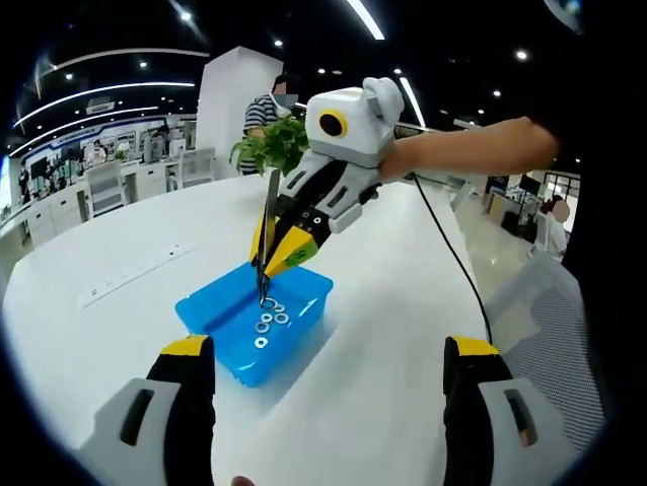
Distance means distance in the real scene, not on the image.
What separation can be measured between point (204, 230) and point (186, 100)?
5.365m

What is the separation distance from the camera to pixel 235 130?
2.802m

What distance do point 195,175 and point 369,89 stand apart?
2.694 metres

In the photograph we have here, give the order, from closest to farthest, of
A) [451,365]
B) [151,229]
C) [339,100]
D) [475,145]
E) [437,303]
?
[451,365] < [339,100] < [475,145] < [437,303] < [151,229]

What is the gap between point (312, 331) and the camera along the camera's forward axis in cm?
26.1

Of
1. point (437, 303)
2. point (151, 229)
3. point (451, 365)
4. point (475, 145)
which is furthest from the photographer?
point (151, 229)

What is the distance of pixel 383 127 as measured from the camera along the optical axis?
0.164m

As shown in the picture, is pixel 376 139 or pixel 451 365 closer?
pixel 451 365

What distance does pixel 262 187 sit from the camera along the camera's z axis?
95.8 centimetres

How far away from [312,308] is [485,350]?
196 millimetres

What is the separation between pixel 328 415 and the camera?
15.7 cm

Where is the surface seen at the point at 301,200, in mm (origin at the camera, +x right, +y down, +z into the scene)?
(-20, -40, 197)

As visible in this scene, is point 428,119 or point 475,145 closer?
point 475,145

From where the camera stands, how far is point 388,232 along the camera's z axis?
599 mm

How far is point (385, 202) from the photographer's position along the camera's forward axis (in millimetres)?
927

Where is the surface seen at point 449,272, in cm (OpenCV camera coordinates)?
(28.6, 6.7, 42.4)

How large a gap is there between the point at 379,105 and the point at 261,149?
0.554m

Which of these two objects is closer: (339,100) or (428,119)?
(339,100)

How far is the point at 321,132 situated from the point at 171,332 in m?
0.293

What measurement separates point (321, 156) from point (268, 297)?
208mm

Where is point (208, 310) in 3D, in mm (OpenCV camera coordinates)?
(-147, 86, 235)

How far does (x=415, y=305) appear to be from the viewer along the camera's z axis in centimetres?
31.9

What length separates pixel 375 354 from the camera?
232 millimetres
